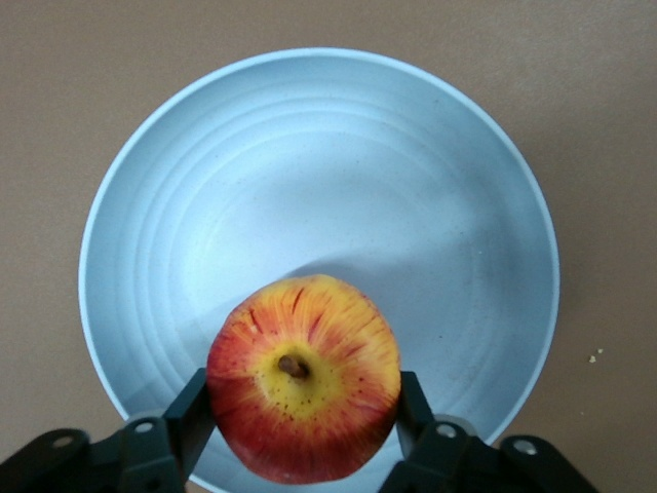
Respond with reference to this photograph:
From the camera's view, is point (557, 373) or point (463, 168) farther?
point (557, 373)

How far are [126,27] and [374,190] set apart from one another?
0.426 feet

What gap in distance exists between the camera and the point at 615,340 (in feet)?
0.65

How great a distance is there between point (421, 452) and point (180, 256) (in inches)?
5.21

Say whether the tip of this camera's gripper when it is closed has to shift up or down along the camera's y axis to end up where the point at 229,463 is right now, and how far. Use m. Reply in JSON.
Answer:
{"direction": "down", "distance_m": 0.038}

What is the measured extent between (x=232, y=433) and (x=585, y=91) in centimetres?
20.5

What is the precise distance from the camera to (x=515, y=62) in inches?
7.01

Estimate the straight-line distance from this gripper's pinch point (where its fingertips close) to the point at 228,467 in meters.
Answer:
0.06

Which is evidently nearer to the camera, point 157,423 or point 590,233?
point 157,423

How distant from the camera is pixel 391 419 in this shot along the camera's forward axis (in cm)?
12.9

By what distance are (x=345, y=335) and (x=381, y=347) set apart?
13 mm

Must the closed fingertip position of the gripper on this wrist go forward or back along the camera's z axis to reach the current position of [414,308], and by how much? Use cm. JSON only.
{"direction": "forward", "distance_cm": 2.4}

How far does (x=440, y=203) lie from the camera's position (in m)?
0.18

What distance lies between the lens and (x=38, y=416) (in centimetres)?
19.9

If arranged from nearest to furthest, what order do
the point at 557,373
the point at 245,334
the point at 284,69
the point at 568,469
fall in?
the point at 568,469
the point at 245,334
the point at 284,69
the point at 557,373

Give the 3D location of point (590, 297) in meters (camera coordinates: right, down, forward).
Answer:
(0.129, 0.023, 0.196)

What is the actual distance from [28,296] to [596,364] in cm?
28.4

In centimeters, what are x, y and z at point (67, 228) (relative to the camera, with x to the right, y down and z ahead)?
(-12.4, -1.1, 18.5)

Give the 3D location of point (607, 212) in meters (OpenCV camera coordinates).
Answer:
(0.132, -0.019, 0.189)

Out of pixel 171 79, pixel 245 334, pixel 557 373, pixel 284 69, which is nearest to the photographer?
pixel 245 334

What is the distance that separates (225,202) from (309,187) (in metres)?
0.04

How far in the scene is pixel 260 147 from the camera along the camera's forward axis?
0.17 m

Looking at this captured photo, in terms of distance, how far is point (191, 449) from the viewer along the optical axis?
12.6 cm

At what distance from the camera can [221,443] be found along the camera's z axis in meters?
0.19

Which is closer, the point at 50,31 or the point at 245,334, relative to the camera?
the point at 245,334

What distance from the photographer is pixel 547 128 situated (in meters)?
0.18

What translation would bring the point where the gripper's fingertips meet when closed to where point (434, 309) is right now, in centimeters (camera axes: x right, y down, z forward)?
(5.9, -3.4, 2.4)
